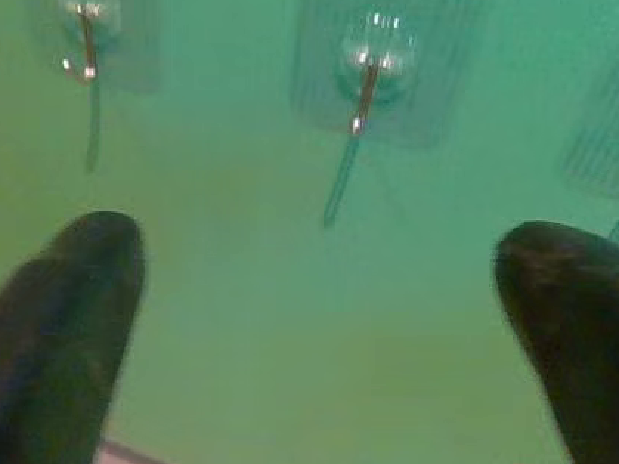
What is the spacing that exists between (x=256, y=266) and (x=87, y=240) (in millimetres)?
182

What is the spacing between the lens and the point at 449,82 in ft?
0.612

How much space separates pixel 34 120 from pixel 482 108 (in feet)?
0.595

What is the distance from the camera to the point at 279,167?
226mm

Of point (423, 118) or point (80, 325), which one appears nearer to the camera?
point (80, 325)

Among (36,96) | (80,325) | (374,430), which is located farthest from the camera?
(374,430)

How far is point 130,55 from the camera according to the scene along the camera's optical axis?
21.2 centimetres

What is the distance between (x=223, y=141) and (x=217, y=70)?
3.0cm

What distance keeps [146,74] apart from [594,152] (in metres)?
0.155

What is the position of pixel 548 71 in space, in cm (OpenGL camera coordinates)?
(7.0, 4.7, -17.6)

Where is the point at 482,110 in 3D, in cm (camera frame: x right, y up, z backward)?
(5.5, 3.9, -19.0)

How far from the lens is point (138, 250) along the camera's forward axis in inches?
3.74

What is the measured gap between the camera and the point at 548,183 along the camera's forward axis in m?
0.200

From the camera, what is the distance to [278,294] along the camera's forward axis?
0.273m

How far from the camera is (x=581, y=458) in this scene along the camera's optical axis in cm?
8.0

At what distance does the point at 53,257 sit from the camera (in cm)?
7.7

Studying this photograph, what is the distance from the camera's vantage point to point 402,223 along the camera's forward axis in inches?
8.94

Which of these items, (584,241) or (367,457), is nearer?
(584,241)

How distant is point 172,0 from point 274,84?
0.145ft

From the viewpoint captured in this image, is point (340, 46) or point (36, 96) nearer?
point (340, 46)

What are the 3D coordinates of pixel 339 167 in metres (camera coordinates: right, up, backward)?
(0.011, 0.024, -0.219)

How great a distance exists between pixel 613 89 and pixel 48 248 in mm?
162

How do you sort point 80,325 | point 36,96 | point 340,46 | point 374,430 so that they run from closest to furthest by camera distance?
point 80,325 < point 340,46 < point 36,96 < point 374,430
